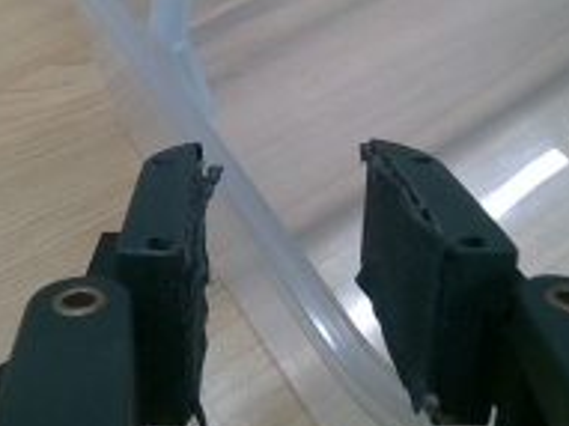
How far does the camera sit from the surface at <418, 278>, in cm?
8.6 cm
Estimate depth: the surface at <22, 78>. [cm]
23.6 cm
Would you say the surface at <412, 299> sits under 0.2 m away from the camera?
yes
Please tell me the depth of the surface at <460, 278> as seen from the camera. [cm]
7.9 cm
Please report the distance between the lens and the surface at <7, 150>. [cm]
22.1 cm
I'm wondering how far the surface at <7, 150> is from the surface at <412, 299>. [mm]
179 mm
